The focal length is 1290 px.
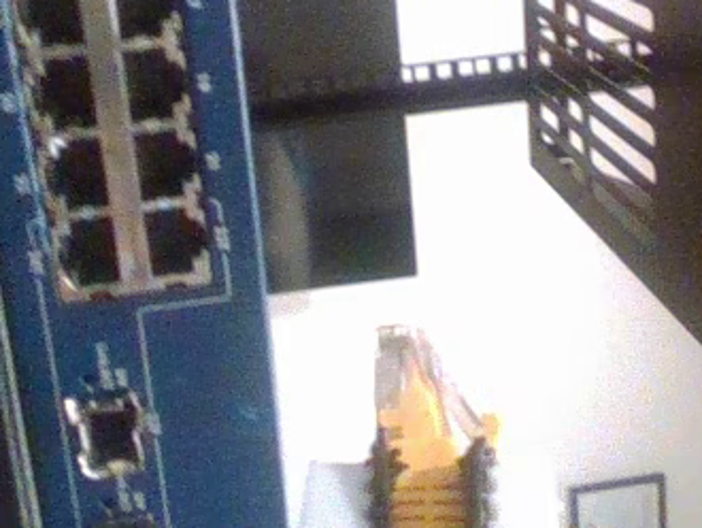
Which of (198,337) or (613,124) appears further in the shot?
(613,124)

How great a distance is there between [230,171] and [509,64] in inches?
30.24

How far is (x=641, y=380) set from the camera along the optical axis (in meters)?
4.23

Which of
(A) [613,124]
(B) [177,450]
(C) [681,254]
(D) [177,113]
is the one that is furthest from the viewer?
(A) [613,124]

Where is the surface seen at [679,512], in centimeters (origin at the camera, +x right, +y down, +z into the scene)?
(115.4, 87.1, 453.5)

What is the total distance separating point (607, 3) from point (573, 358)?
369.4 cm

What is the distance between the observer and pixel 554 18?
1.991ft

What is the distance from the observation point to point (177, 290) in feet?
0.76

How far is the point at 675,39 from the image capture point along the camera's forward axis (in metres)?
0.44

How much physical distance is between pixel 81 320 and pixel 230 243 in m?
0.03

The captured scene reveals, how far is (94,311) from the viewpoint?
0.23 m

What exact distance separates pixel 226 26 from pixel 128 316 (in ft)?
0.18

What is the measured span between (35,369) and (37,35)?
0.06 metres

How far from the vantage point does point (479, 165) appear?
3.79m

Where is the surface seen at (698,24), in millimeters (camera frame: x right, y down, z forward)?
(113, -78, 413)

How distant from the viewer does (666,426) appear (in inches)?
170.85

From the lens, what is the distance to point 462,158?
12.393 ft

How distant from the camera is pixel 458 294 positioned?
395.4cm

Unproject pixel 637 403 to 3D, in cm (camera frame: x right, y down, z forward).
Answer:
(94.9, 46.4, 427.3)

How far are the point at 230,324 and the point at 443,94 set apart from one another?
0.73m

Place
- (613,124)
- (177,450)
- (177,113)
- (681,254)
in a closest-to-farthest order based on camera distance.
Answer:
(177,113), (177,450), (681,254), (613,124)

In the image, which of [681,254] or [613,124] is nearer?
[681,254]

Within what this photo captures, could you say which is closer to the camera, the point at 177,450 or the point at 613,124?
the point at 177,450
